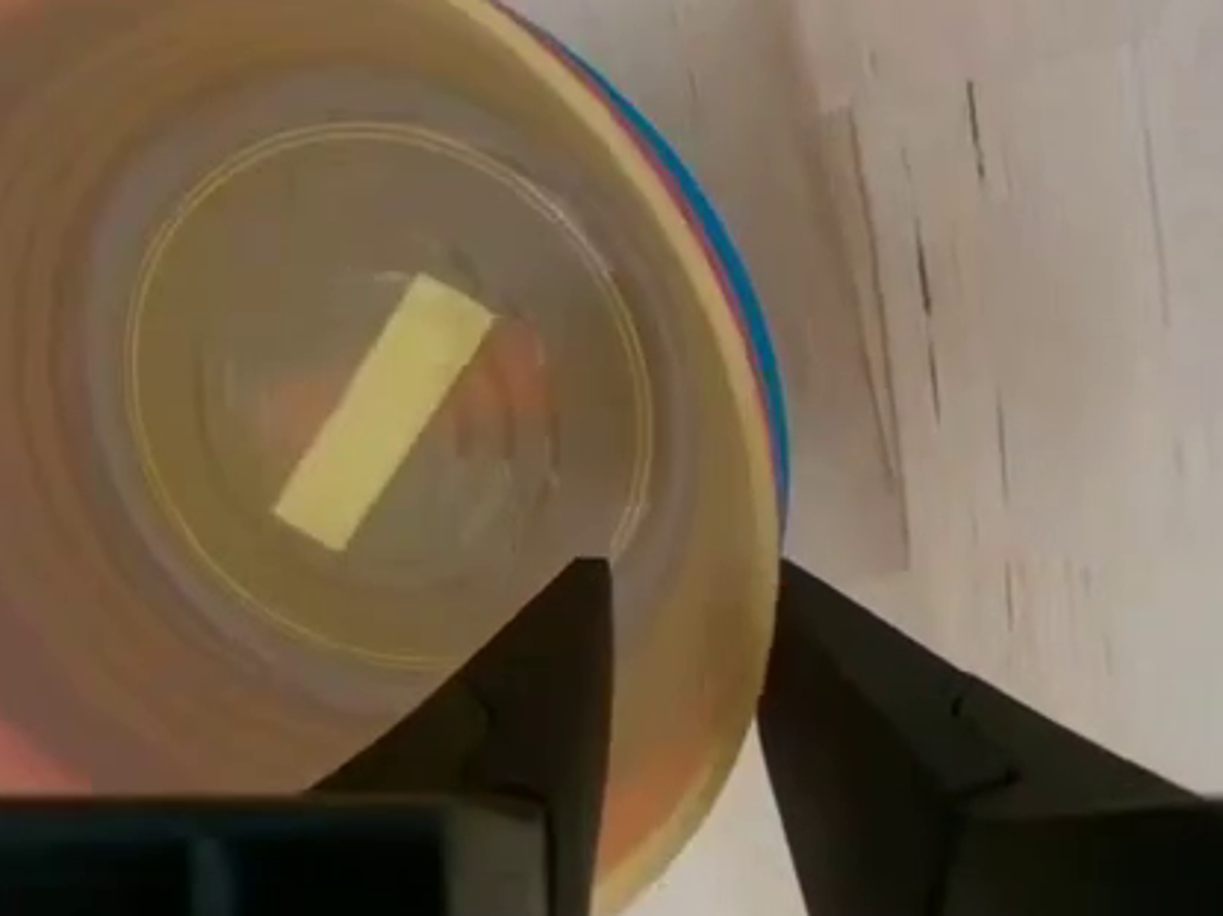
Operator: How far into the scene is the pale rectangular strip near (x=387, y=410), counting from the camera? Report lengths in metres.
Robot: 0.142 metres
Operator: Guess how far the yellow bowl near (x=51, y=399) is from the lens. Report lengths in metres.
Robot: 0.132 metres
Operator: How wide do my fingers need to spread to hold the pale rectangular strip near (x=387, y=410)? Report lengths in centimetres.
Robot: 1.3 centimetres
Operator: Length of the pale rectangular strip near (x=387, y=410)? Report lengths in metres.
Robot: 0.044 metres
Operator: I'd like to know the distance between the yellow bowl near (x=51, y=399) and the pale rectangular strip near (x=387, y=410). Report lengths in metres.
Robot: 0.046 metres
